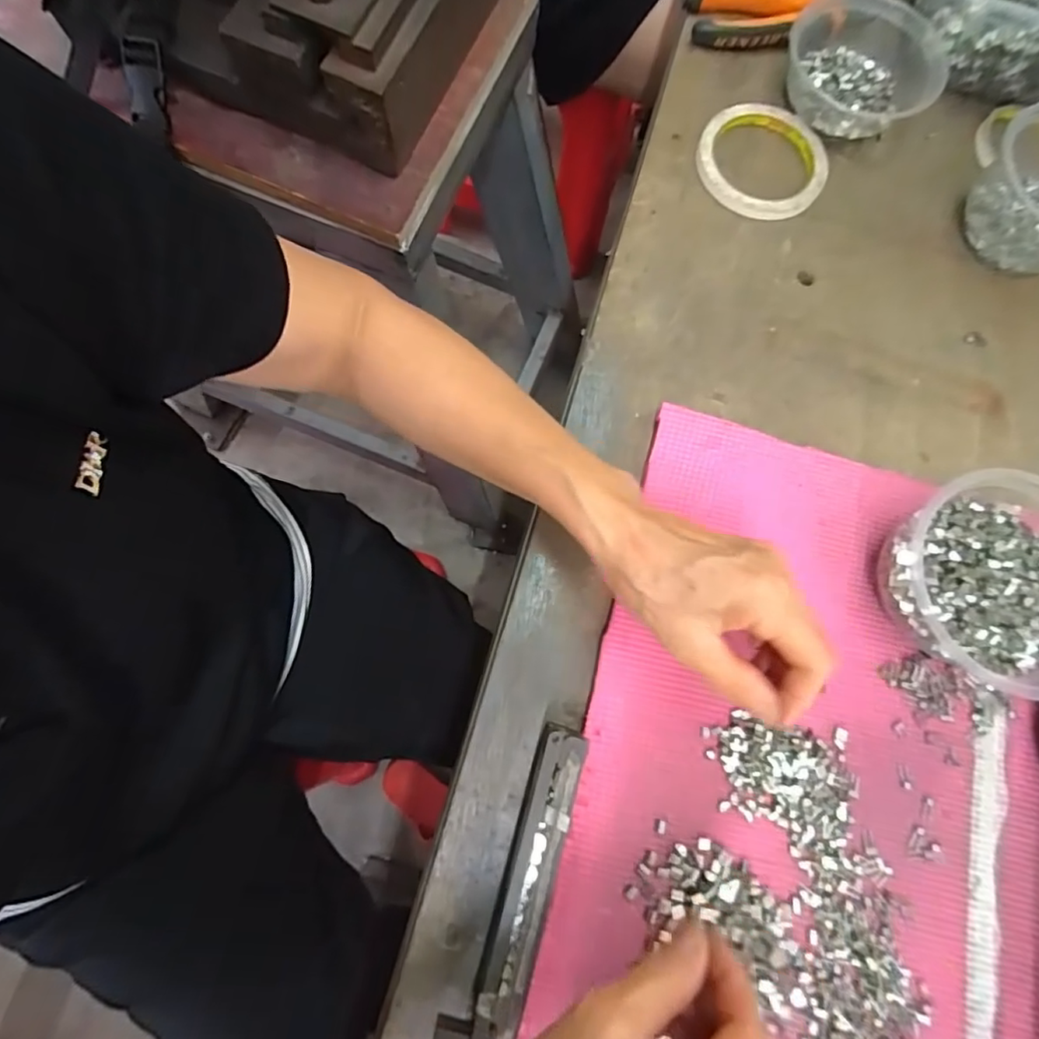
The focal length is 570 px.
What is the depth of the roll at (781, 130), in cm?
43.5
